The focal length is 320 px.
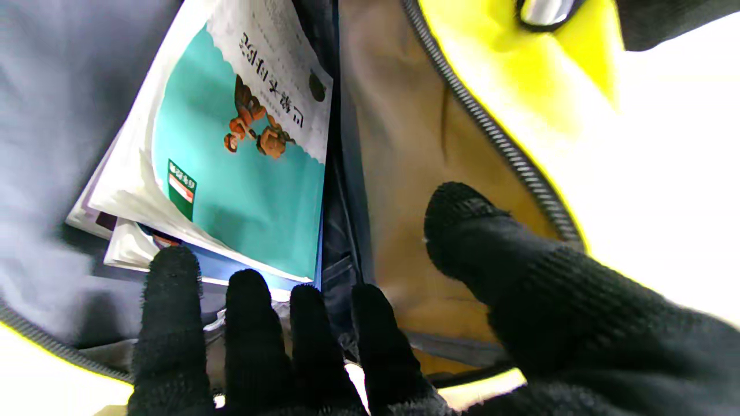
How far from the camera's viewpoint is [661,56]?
0.489m

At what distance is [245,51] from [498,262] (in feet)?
0.615

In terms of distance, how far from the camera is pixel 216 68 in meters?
0.169

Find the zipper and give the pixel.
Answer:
(491, 139)

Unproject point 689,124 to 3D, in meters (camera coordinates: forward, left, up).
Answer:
(0.436, -0.469, 0.117)

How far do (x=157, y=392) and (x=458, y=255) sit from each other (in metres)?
0.077

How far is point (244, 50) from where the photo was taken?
18.8 centimetres

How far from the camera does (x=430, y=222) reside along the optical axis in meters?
0.086

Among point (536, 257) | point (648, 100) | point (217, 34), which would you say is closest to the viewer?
point (536, 257)

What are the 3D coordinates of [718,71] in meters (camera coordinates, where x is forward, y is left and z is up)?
(0.436, -0.514, 0.193)

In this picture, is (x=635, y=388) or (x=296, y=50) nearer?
(x=635, y=388)

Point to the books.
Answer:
(232, 173)

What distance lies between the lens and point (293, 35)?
0.754 feet

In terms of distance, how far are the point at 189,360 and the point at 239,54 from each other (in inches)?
6.66

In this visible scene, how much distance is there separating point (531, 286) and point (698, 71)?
0.644 m

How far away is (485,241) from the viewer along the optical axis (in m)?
0.073

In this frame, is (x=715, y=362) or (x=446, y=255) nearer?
(x=715, y=362)

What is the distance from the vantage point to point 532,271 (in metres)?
0.063

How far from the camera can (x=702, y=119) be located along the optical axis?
43.1 cm
